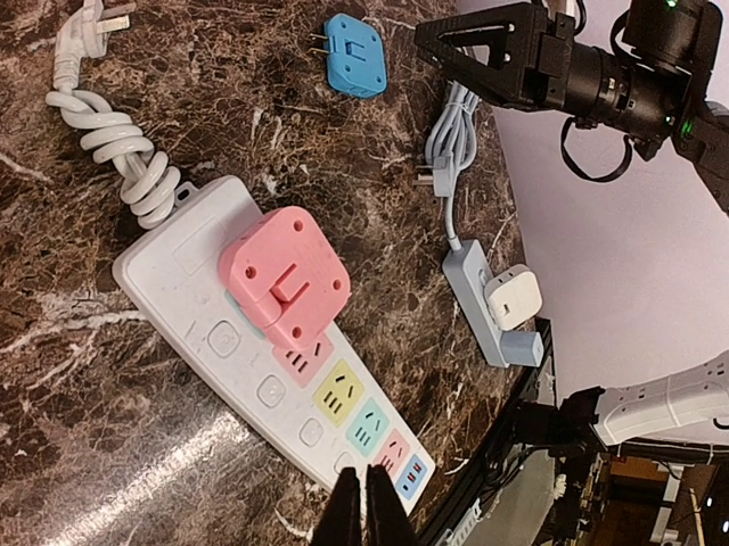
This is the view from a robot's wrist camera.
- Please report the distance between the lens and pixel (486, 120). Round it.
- Somewhere near 47 cm.
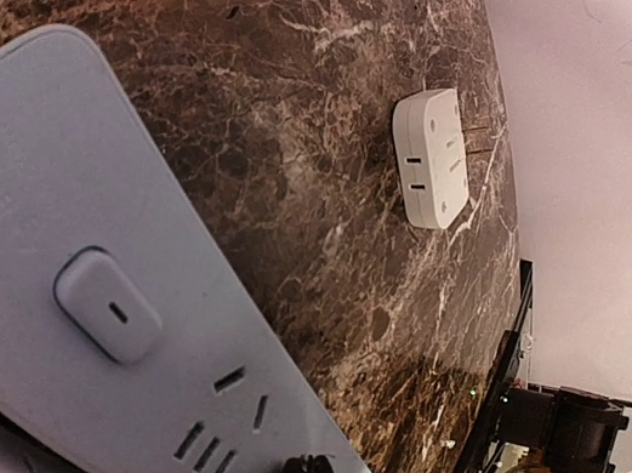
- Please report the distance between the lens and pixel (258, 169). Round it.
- Somewhere near 12 cm.
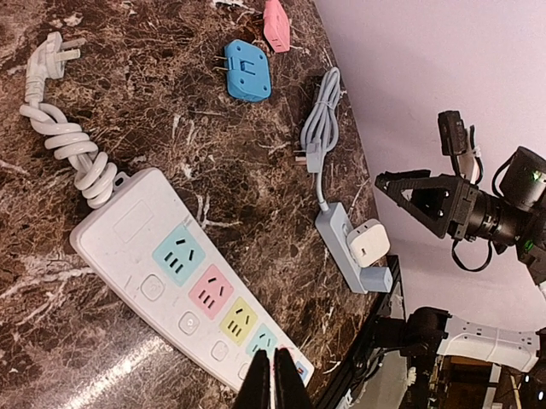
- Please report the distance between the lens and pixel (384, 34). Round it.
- Somewhere near 48 cm.
